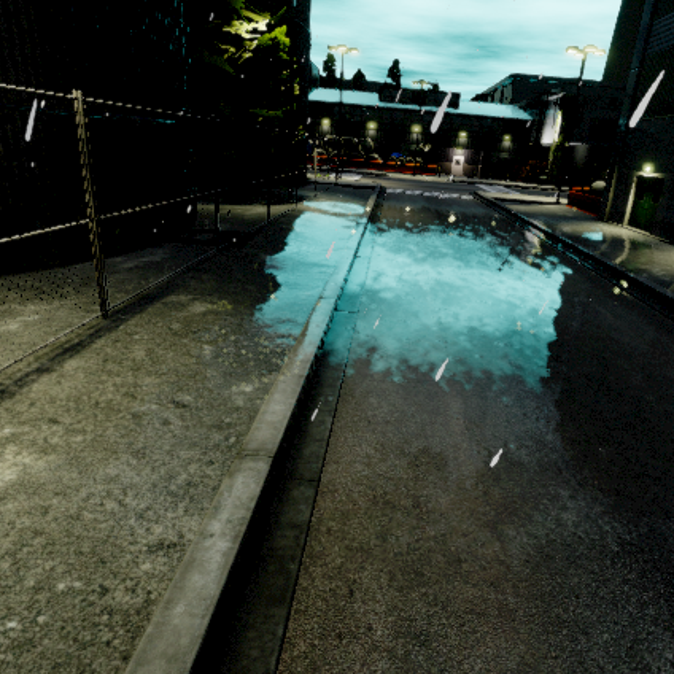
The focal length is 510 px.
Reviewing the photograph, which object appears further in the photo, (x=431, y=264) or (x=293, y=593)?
(x=431, y=264)

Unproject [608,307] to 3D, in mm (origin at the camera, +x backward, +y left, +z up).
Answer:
(-10747, -6046, 664)

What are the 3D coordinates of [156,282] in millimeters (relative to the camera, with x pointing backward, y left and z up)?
(-9879, 3302, 1028)

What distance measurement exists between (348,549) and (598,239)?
2155cm

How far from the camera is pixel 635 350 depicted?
27.2 ft

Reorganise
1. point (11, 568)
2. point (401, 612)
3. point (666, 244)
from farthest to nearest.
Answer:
point (666, 244)
point (11, 568)
point (401, 612)

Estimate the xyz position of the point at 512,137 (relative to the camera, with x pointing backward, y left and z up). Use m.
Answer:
(-65.07, -23.31, 26.38)

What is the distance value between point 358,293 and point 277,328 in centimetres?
228

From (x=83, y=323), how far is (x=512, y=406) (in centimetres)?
607

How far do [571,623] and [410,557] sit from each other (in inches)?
46.9

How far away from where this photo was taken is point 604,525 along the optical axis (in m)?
4.20

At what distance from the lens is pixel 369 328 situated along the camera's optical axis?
873cm

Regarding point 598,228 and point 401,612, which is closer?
point 401,612

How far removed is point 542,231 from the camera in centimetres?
2070

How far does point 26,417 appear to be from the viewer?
553 cm

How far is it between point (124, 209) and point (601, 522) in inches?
461

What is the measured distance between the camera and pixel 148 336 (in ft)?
25.5

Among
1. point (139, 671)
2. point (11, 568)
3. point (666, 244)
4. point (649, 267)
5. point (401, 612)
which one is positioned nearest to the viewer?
point (139, 671)

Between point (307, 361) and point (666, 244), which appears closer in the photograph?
point (307, 361)

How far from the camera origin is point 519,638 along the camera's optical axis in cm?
320

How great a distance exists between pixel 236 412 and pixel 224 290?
4.66 metres

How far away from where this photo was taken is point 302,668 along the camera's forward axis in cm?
304

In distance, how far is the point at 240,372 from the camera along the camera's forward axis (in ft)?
23.7
